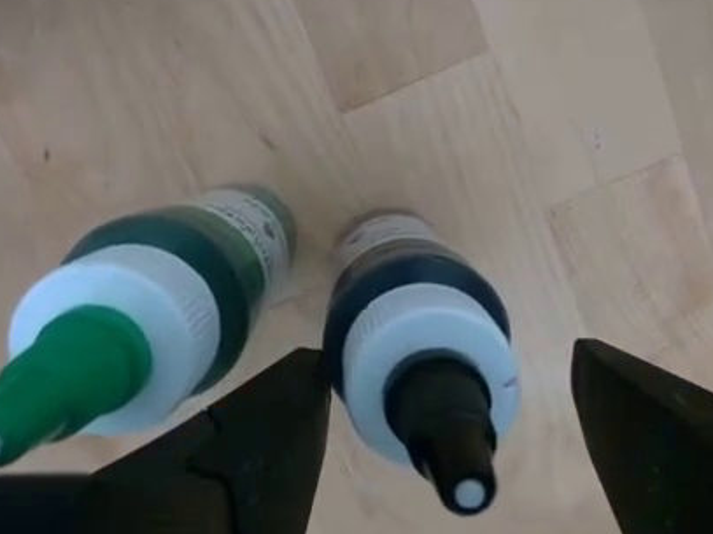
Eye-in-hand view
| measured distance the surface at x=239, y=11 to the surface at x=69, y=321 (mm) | 119 |
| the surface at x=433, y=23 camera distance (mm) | 164 |
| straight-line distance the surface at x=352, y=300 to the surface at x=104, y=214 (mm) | 112 |
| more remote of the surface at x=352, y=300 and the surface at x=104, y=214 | surface at x=104, y=214 |
